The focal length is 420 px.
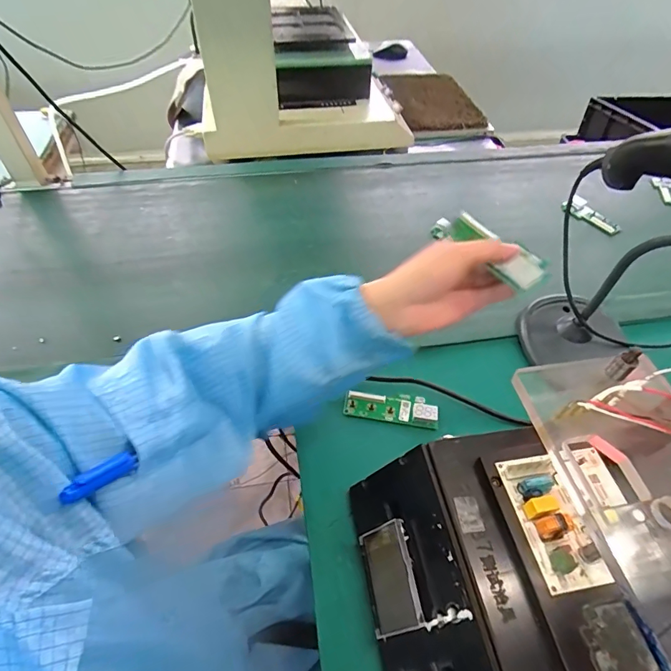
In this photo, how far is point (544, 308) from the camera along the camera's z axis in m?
0.53

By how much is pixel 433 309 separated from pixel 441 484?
0.14 metres

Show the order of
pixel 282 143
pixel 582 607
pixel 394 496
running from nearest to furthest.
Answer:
pixel 582 607, pixel 394 496, pixel 282 143

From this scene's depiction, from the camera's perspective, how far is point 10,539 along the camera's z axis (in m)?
0.19

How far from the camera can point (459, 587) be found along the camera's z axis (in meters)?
0.29

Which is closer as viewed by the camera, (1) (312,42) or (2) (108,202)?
(2) (108,202)

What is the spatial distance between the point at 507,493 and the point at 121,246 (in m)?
0.62

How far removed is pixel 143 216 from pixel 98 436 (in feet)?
1.73

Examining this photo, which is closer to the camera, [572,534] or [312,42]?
[572,534]

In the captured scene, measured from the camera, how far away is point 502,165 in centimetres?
81.6

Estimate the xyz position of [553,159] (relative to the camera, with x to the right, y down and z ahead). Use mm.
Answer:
(422, -341, 815)

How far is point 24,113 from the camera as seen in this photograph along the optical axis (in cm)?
90.8

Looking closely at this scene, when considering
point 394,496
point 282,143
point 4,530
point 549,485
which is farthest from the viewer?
point 282,143

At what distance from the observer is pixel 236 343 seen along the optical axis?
0.35 meters

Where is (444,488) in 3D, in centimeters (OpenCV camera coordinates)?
(8.4, 11.8, 32.4)

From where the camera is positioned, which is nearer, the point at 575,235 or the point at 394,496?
the point at 394,496

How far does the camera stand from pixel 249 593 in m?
0.48

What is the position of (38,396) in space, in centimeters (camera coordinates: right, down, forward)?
(-16.9, 3.5, 23.9)

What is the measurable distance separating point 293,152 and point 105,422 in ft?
2.64

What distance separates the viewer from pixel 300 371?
0.34 m

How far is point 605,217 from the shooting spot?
0.72 meters

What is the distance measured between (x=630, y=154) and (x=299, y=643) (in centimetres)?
59.9

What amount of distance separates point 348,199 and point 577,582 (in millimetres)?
604
